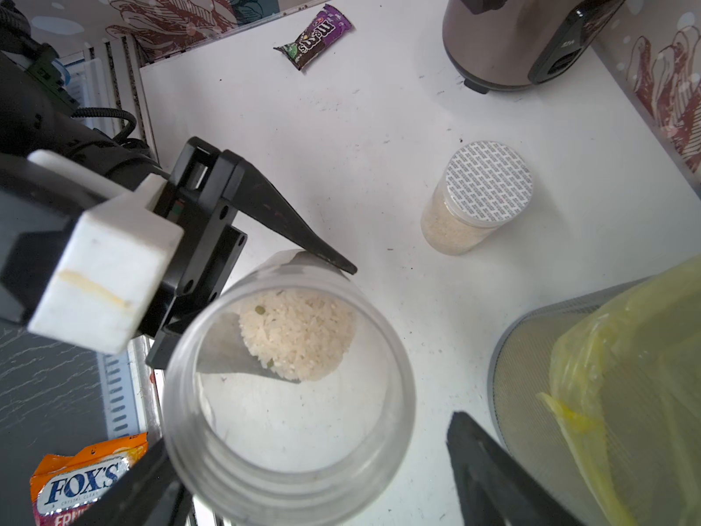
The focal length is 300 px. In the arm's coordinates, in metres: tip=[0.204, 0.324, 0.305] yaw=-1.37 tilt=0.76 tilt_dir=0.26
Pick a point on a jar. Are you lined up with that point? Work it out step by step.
Jar: pixel (485, 187)
Spot straight below the gripper: (340, 373)
Gap right in the image ≈ 0.145 m
Gap up in the image ≈ 0.172 m
Image right, in the arm's axes = (cos(yaw), sin(yaw)) = (cos(-1.37), sin(-1.37)) = (0.199, -0.980)
Image up, in the arm's axes = (-sin(yaw), cos(yaw)) = (0.980, 0.199)
Move = gap right × image right + gap up × image up = 0.145 × (0.199, -0.980) + 0.172 × (0.980, 0.199) = (0.197, -0.108) m
Target = tip + move = (0.204, 0.324) + (0.197, -0.108) = (0.401, 0.216) m
Distance to move = √(0.197² + (-0.108)²) = 0.225 m
Lined up (within 0.02 m)? 0.225 ≥ 0.02, so no
